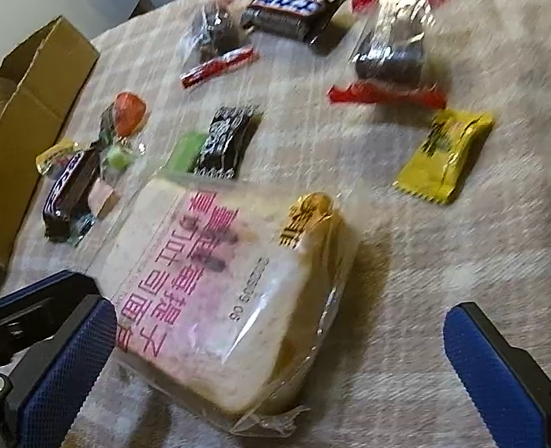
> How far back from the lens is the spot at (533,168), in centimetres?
13.7 centimetres
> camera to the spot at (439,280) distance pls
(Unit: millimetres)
140 millimetres
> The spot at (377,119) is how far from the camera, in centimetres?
18.6 centimetres
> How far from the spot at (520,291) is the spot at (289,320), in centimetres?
8.2 centimetres
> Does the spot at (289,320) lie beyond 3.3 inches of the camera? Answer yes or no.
Yes
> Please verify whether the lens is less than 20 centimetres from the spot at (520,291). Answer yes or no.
Yes
